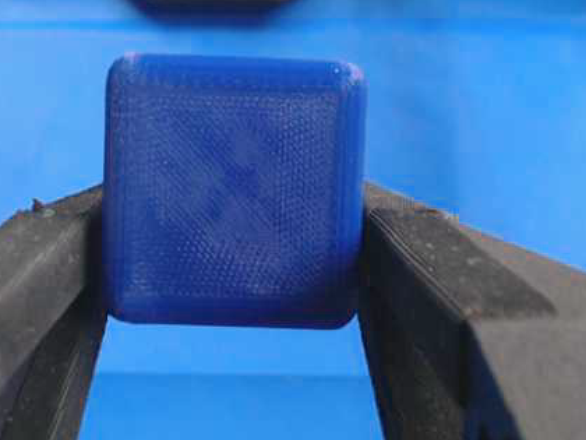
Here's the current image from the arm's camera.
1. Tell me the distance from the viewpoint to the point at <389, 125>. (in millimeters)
517 millimeters
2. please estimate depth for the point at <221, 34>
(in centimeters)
55.3 centimeters
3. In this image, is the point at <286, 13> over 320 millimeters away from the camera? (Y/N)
Y
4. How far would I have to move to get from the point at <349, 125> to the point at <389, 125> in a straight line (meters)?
0.393 meters
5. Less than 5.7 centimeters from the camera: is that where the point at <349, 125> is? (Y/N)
N
